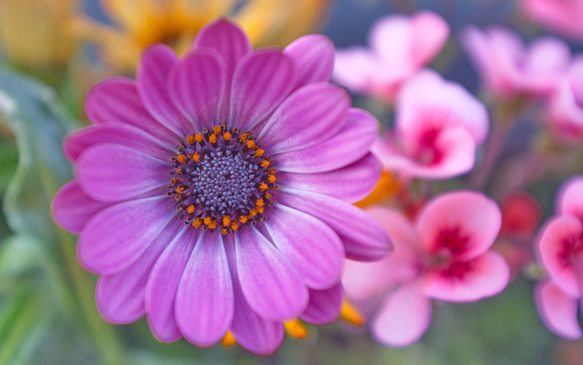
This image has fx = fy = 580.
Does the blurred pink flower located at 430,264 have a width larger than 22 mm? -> Yes.
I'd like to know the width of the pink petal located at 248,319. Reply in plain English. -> I'd estimate 9 mm.
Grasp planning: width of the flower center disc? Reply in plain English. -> 20 mm or so.
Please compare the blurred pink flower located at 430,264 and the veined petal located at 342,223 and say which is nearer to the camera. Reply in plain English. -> The nearer one is the veined petal.
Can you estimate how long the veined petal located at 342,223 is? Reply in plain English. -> Around 22 mm, longest side.
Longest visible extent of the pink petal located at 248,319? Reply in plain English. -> Around 22 mm, longest side.
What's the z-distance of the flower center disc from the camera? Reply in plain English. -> About 116 mm from the camera.
